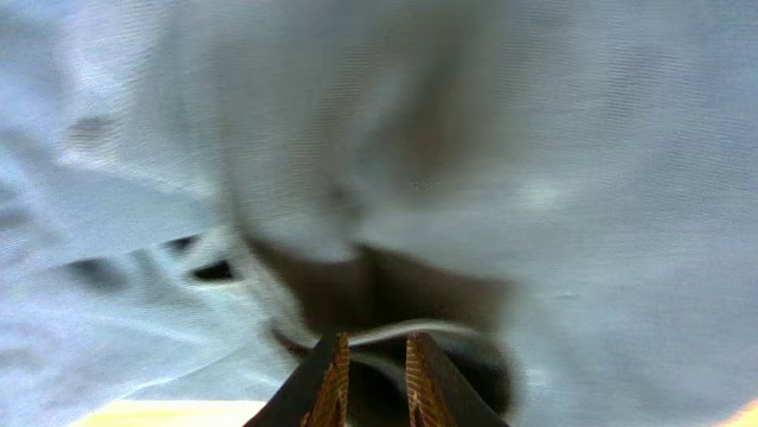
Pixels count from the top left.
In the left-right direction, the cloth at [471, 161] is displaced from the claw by 3.3 cm to the right.
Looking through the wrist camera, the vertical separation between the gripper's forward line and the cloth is 3.2 cm up.
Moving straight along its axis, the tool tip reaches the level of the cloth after 5.5 cm.
